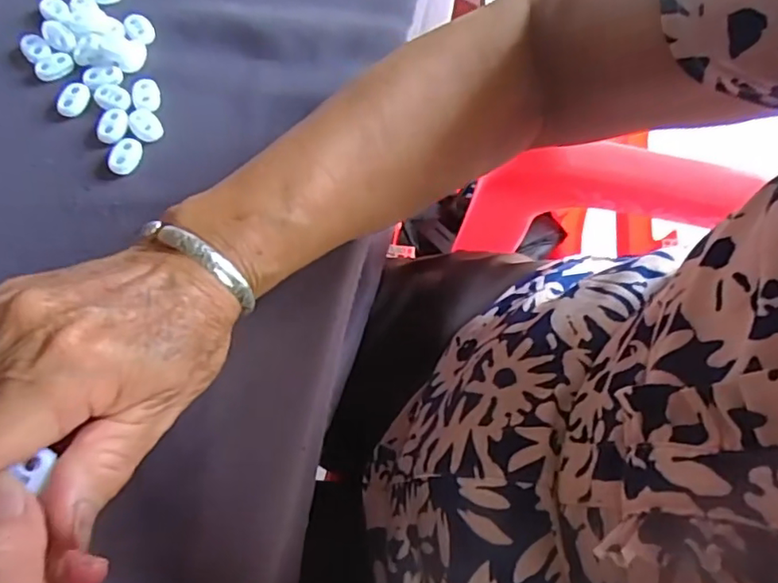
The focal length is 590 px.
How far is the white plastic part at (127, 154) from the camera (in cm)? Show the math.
Endpoints: (124, 138), (124, 176)
Actual span ~ 2.1 cm
Apparent span = 176 - 138 = 38 px
Distance from the camera = focal length * actual span / apparent span = 590 * 2.1 / 38 = 32.6 cm
